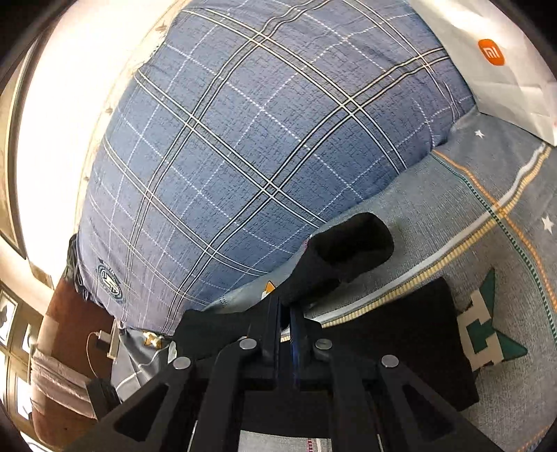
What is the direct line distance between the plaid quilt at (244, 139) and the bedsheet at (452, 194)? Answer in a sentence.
The estimated distance from the bedsheet at (452, 194) to the plaid quilt at (244, 139) is 0.294 meters.
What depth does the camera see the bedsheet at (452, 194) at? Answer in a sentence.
The bedsheet at (452, 194) sits 0.185 meters from the camera.
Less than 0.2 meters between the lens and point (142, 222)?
No.
